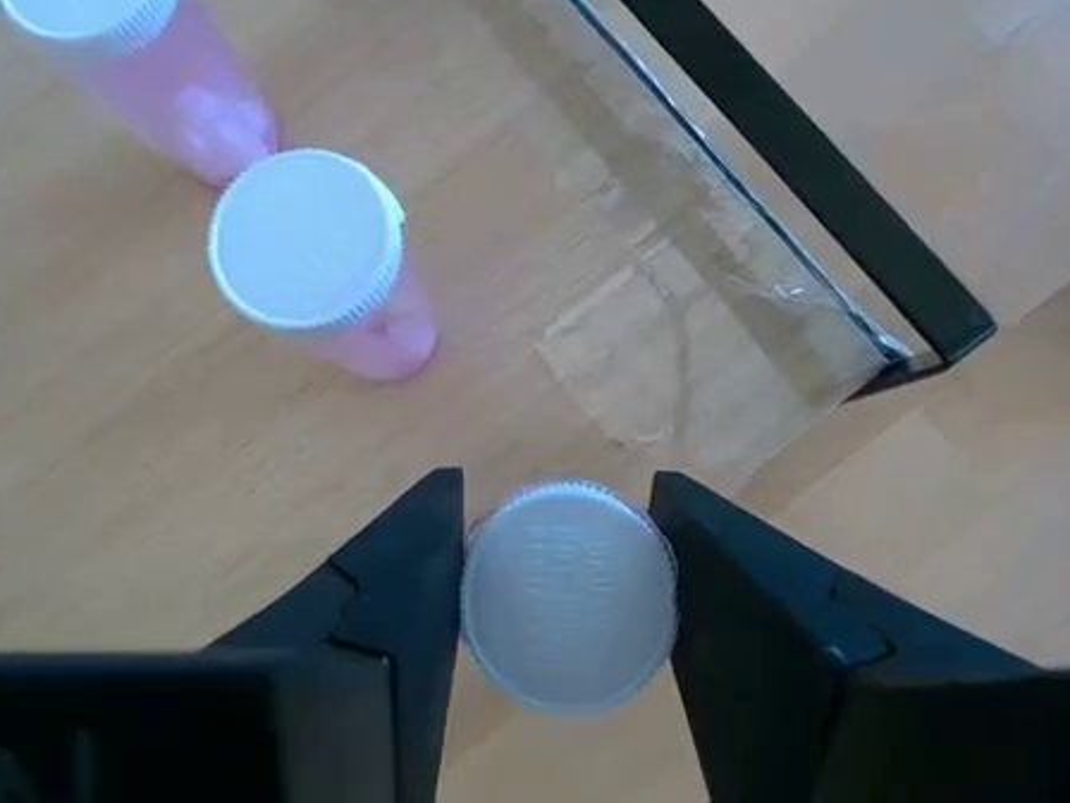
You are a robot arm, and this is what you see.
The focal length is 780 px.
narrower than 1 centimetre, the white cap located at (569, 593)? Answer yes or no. no
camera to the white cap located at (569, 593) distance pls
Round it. 0.09 metres, roughly.
